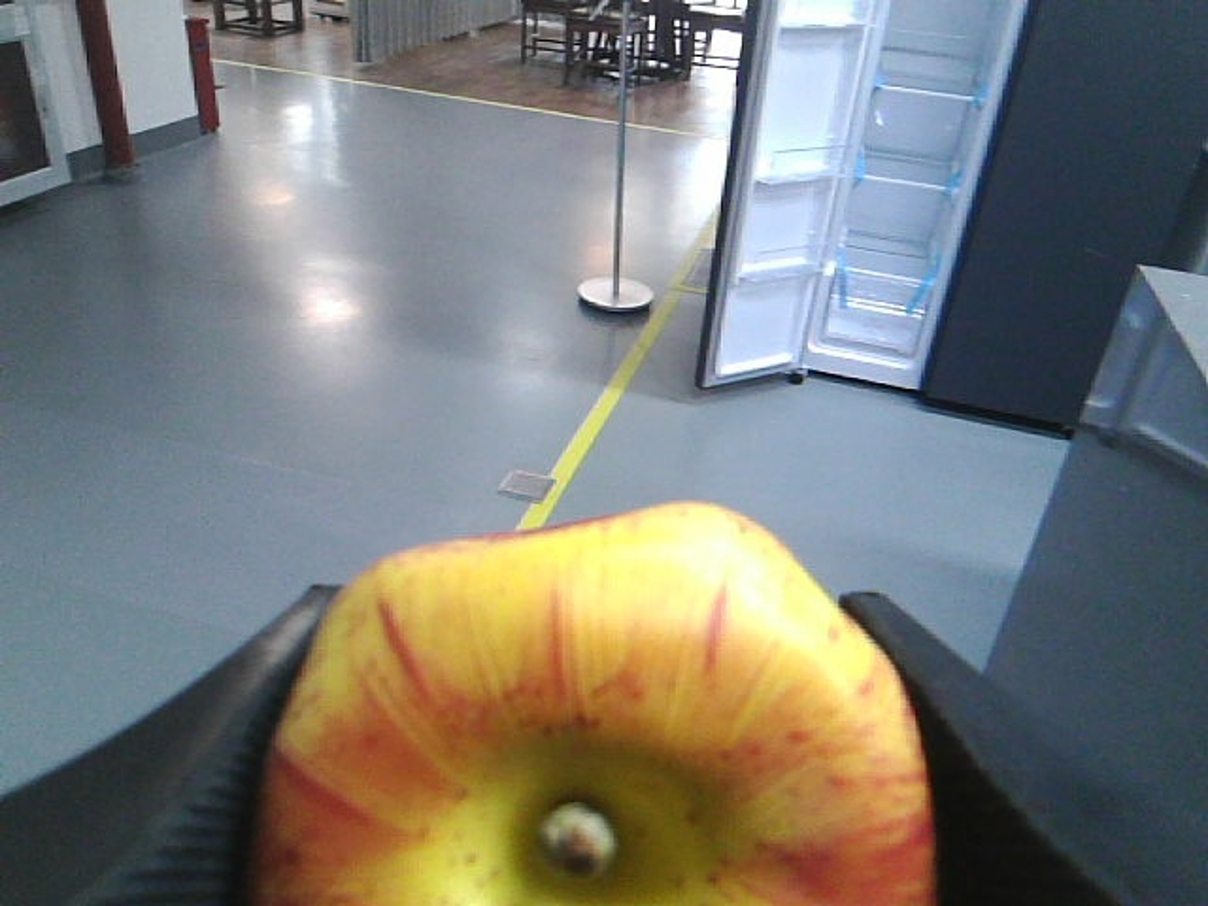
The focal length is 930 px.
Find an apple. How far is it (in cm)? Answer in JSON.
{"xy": [627, 708], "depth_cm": 8.3}
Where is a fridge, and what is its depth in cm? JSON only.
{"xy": [837, 272], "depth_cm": 280.0}
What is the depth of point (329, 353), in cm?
286.0
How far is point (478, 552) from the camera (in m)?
0.091
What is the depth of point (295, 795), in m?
0.085
